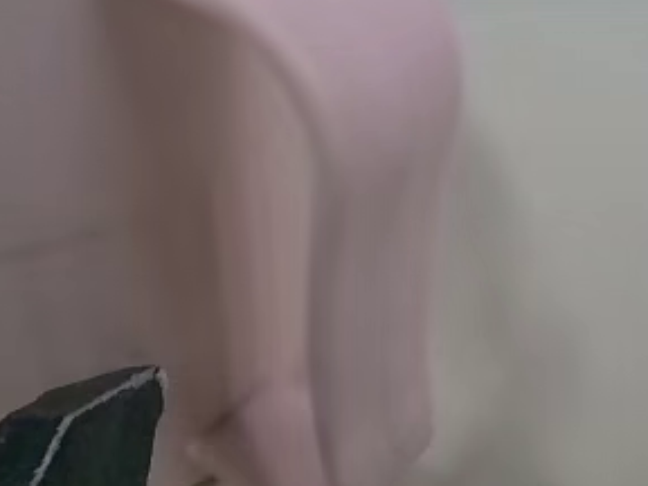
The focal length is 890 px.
| deeper object, the spot at <538, 352> vs the spot at <183, 311> | The spot at <538, 352> |
| 3D distance between the spot at <86, 68> and the spot at <480, 473> | 0.086 meters |
| true distance the spot at <59, 169> to the spot at <183, 311> | 0.021 meters |
